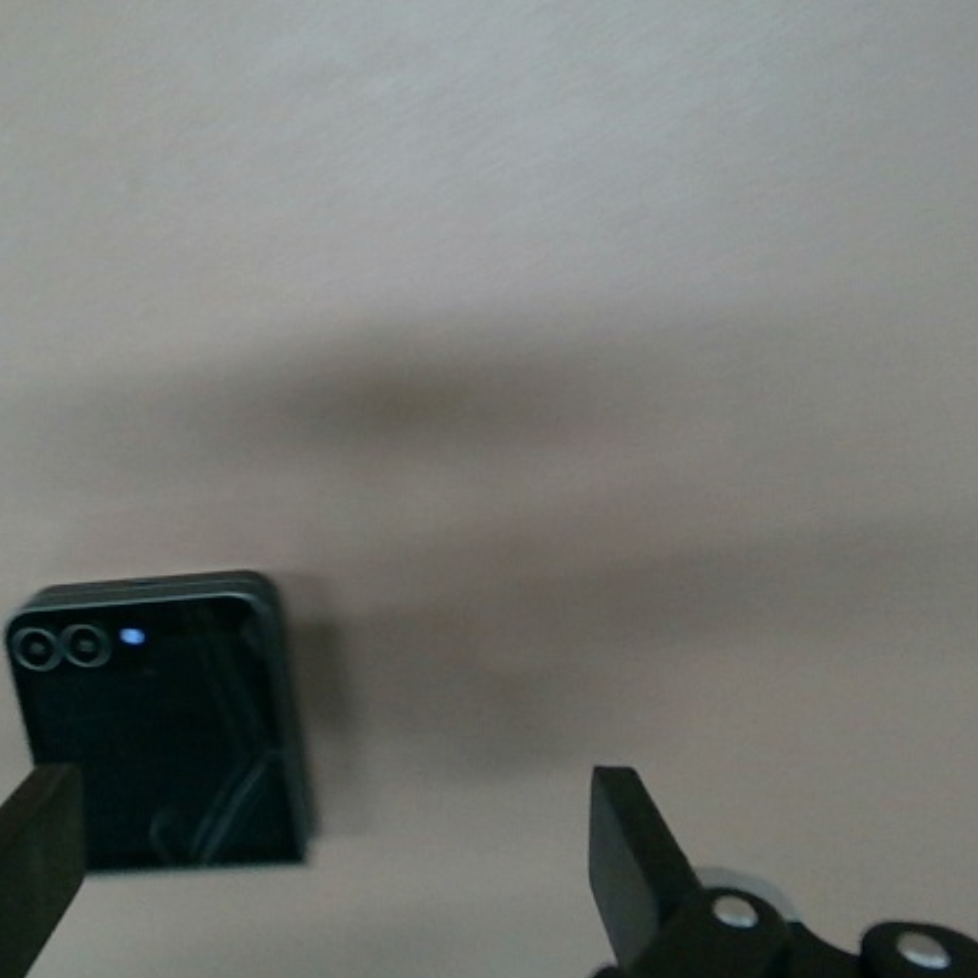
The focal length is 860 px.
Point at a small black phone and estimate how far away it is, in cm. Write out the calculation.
Position in the image: (150, 679)
Edge pixels: (31, 742), (293, 709)
Span in the image = √((293 - 31)² + (742 - 709)²) = 264 px
Real span ≈ 7.1 cm
Distance from the camera = focal length × real span / span in the image = 860 × 7.1 / 264 = 23.1 cm
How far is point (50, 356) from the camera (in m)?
0.218
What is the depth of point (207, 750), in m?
0.227
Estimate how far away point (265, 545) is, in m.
0.227
